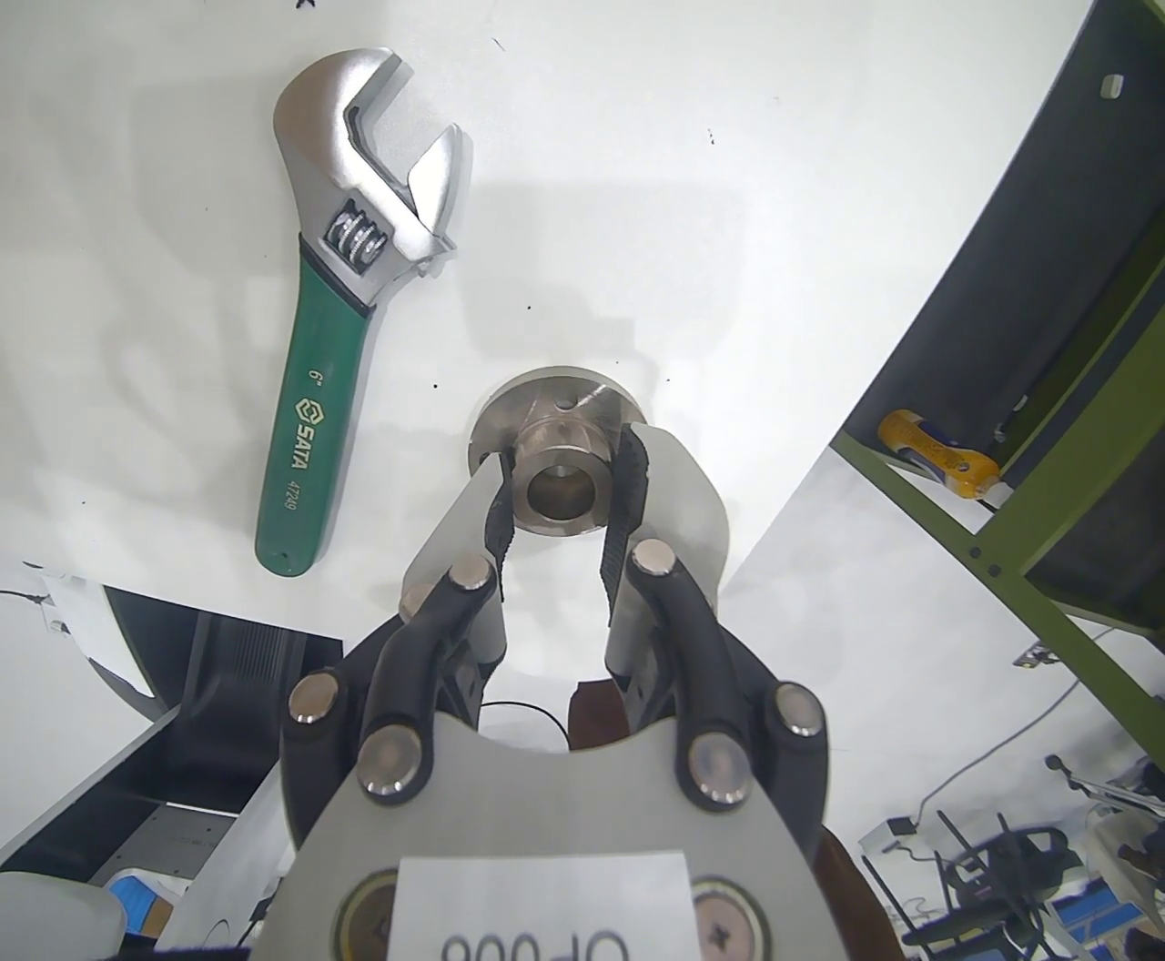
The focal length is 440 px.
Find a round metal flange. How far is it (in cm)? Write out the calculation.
Position in the image: (560, 421)
Edge pixels: (520, 527), (580, 368)
Size in pixels = √((580 - 520)² + (527 - 368)²) = 170 px
Physical size ≈ 4.8 cm
Depth = focal length · physical size / size in pixels = 440 · 4.8 / 170 = 12.4 cm
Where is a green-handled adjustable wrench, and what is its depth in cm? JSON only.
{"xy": [369, 231], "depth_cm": 9.7}
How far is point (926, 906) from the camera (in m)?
2.157
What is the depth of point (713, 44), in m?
0.085
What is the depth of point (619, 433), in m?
0.124
